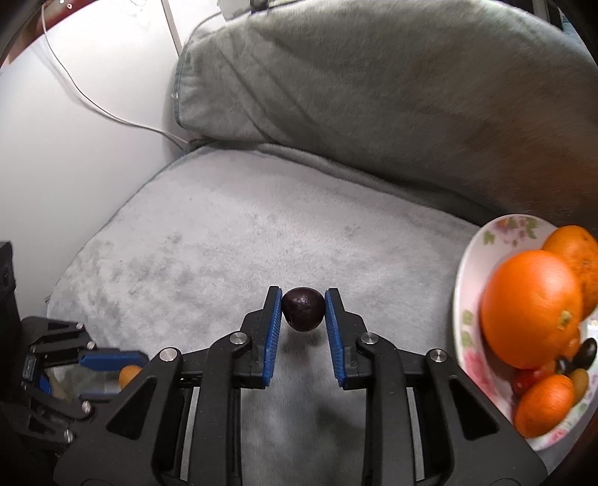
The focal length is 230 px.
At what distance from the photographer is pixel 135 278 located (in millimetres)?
193

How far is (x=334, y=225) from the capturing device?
0.19 metres

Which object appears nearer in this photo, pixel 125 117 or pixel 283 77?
pixel 283 77

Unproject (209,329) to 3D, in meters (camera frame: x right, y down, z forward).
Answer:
(-0.067, 0.068, 0.150)

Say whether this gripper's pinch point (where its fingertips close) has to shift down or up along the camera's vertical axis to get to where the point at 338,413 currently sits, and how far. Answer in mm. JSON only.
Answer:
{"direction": "down", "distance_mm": 63}

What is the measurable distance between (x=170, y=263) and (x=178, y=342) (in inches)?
3.36

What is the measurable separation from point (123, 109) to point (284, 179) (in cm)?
30.9

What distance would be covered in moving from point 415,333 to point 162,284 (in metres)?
0.21

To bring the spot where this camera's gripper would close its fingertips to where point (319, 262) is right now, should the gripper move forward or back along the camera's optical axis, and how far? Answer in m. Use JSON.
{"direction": "forward", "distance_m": 0.043}

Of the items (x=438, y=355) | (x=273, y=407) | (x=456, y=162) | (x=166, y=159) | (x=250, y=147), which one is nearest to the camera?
(x=438, y=355)

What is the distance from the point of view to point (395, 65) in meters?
0.12

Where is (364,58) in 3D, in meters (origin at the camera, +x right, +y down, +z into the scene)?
(0.048, -0.133, 0.129)

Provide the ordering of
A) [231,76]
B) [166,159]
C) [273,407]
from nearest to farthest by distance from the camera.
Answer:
[273,407] < [231,76] < [166,159]

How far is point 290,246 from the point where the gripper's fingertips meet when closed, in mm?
65

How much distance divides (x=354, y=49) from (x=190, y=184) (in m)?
0.26

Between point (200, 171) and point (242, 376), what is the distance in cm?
30.8

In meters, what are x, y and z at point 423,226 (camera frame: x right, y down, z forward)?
(0.104, -0.008, 0.175)

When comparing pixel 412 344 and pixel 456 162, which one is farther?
pixel 456 162

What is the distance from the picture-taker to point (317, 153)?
25.6cm

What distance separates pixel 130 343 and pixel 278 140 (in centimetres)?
28.1

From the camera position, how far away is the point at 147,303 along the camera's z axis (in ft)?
0.56

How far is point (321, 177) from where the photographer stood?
24.3 cm

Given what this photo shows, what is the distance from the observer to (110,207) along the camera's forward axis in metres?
0.30

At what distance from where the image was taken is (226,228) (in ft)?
0.71

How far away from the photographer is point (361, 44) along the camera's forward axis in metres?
0.12

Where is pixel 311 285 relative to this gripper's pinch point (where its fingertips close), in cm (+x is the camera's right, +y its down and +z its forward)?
(0.7, -0.2, 3.1)

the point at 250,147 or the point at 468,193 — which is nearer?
the point at 468,193
